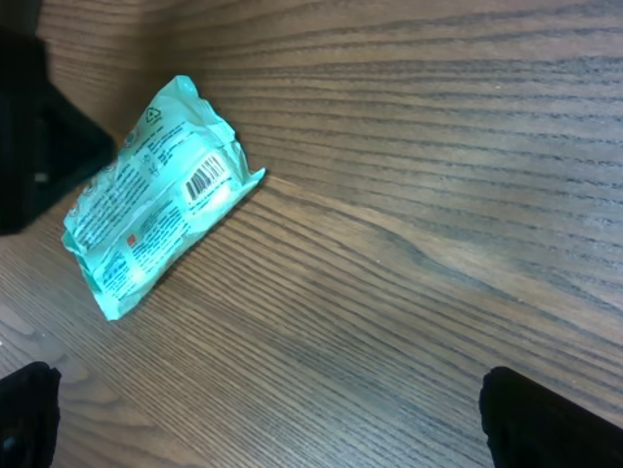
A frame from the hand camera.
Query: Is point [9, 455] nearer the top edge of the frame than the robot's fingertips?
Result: no
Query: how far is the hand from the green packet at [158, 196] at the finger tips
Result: 15.8 cm
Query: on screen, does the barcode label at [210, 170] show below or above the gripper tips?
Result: above
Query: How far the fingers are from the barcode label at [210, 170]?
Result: 14.1 cm
